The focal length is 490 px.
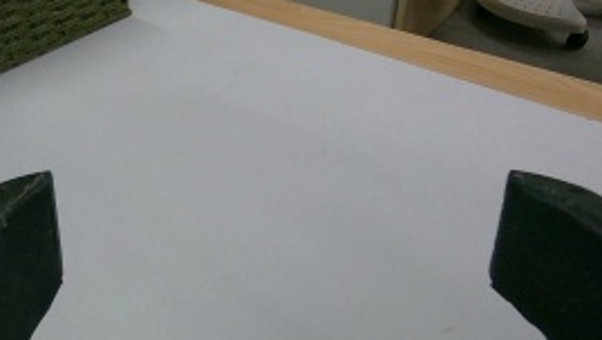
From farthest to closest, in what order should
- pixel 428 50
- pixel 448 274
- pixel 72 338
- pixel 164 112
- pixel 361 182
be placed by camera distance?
pixel 428 50, pixel 164 112, pixel 361 182, pixel 448 274, pixel 72 338

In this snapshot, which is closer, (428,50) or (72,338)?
(72,338)

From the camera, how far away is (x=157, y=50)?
0.44 metres

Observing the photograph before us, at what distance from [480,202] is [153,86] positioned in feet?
0.85

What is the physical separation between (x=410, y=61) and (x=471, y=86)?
8.6cm

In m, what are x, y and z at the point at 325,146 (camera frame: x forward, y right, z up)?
(0.340, 0.016, 0.016)

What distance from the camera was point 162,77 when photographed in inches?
15.90

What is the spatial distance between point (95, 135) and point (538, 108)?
324 mm

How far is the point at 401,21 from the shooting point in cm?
153.5

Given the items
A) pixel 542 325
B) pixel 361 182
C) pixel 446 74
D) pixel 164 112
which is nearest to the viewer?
pixel 542 325

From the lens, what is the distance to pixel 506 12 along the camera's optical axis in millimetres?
1753

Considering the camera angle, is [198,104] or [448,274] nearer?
[448,274]

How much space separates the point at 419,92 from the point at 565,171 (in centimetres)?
11.4

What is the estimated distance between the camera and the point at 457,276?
0.26m

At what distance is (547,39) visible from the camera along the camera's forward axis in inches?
70.46

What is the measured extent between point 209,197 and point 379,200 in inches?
4.06

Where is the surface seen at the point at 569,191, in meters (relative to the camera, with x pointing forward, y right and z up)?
(0.090, 0.045, -0.004)

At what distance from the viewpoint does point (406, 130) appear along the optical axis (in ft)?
1.17

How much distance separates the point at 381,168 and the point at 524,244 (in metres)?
0.23

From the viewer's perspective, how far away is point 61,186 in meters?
0.30

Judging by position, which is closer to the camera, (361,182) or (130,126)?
(361,182)

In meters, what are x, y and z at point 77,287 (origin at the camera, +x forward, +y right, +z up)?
(0.243, -0.117, -0.062)

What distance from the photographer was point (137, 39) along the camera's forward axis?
1.494 ft
